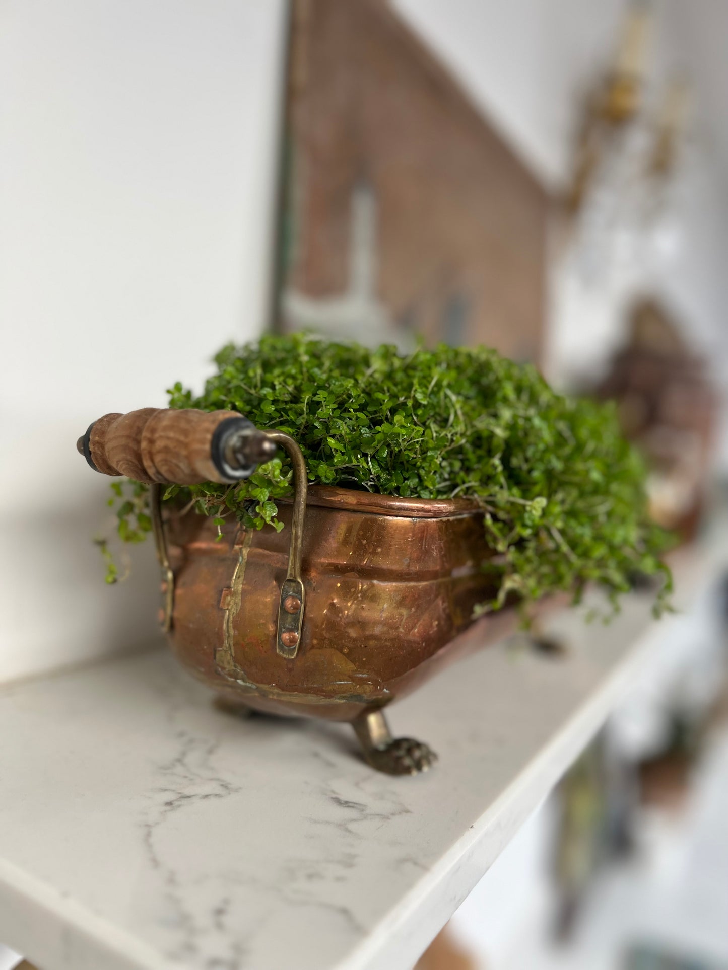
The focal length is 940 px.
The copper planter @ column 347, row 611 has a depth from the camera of 16.4 in.
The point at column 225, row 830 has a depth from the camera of 15.7 in.
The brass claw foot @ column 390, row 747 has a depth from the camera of 18.4 in.
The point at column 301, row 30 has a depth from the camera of 25.0 in.
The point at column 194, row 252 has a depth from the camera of 23.7 in.
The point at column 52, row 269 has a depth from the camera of 20.1 in.
